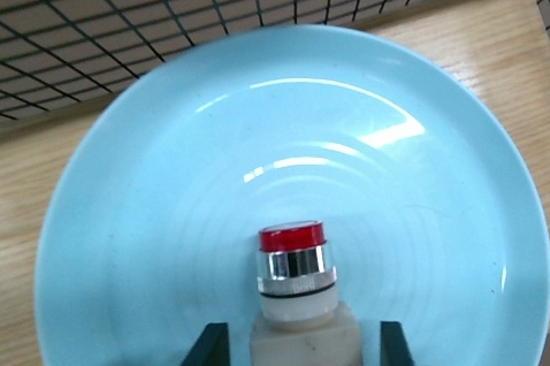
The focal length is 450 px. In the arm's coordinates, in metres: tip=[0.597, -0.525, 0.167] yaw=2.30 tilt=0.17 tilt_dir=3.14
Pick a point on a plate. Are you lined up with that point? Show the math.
Plate: at (158, 216)
Spot straight below the gripper: (304, 345)
Error right in the image ≈ -0.061 m
Error up in the image ≈ 0.047 m
Image right, in the arm's axes = (cos(yaw), sin(yaw)) = (cos(2.30), sin(2.30)) = (-0.666, 0.746)
Image up, in the arm's axes = (-sin(yaw), cos(yaw)) = (-0.746, -0.666)
Move = error right · image right + error up · image up = -0.061 · (-0.666, 0.746) + 0.047 · (-0.746, -0.666) = (0.006, -0.077) m
Target = tip + move = (0.597, -0.525) + (0.006, -0.077) = (0.603, -0.602) m
Distance to move = √(0.006² + (-0.077)²) = 0.077 m
Lined up (within 0.02 m)? 0.077 ≥ 0.02, so no
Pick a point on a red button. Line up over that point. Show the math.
Red button: at (295, 281)
Spot straight below the gripper: (304, 345)
Error right in the image ≈ -0.003 m
Error up in the image ≈ 0.023 m
Image right, in the arm's axes = (cos(yaw), sin(yaw)) = (cos(2.30), sin(2.30)) = (-0.666, 0.746)
Image up, in the arm's axes = (-sin(yaw), cos(yaw)) = (-0.746, -0.666)
Move = error right · image right + error up · image up = -0.003 · (-0.666, 0.746) + 0.023 · (-0.746, -0.666) = (-0.015, -0.018) m
Target = tip + move = (0.597, -0.525) + (-0.015, -0.018) = (0.582, -0.543) m
Distance to move = √((-0.015)² + (-0.018)²) = 0.023 m
Lined up before moving (within 0.02 m)? 0.023 ≥ 0.02, so no
